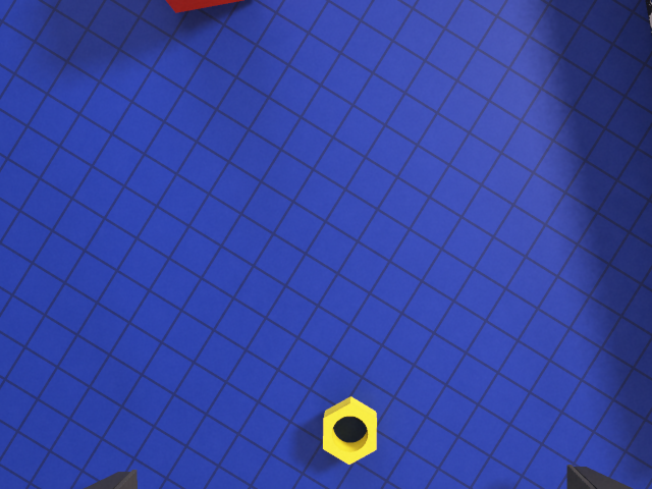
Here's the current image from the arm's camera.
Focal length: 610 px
Give the depth of the point at (267, 378) relative to the camera.
roughly 15.4 cm
Judging from the image, how far is the point at (364, 51) from the nut at (341, 446)?
roughly 9.8 cm
Could you estimate how far the nut at (341, 446) is from the camera?
roughly 14.9 cm
how far is it the point at (225, 430) to the point at (213, 145)
roughly 7.2 cm
Range to the point at (225, 430)?
roughly 15.5 cm
how far is it the point at (581, 354) to the point at (267, 378)
roughly 7.9 cm
